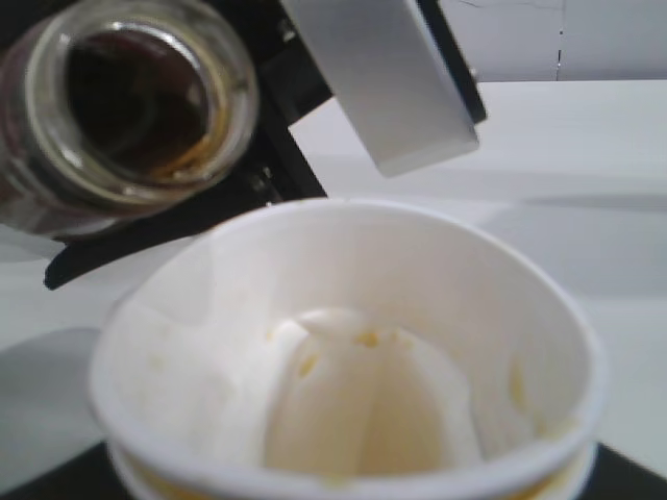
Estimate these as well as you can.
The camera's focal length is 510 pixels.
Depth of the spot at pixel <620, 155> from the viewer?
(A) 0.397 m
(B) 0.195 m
A
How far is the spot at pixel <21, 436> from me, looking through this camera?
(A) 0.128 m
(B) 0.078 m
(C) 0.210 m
C
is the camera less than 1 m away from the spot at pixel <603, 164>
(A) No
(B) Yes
B
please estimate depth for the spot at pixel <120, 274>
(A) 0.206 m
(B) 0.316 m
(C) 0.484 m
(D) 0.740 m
B
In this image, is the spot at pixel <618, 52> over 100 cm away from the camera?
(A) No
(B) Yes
A
